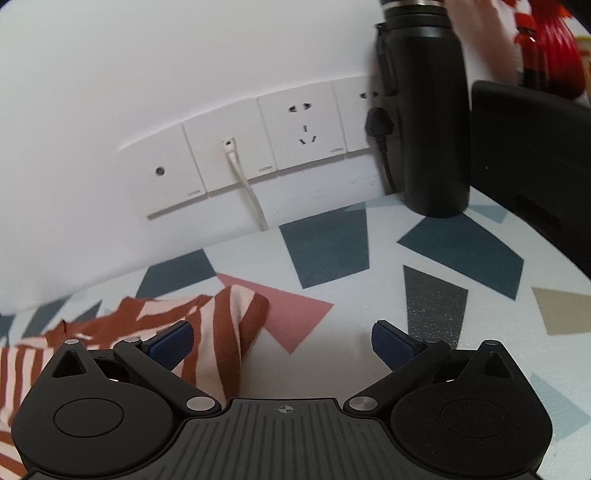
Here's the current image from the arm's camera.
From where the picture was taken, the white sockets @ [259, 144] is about 11.3 inches away.
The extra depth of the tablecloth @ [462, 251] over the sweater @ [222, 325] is 1.4 inches.
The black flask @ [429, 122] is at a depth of 8.5 inches.
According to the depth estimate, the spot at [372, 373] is 6.1 inches from the camera.
